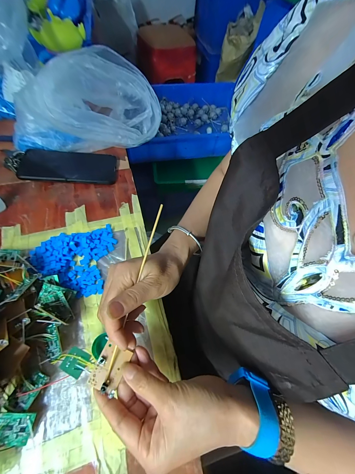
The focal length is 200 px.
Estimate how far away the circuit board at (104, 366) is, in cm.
21.0
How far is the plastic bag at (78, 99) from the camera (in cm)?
40.3
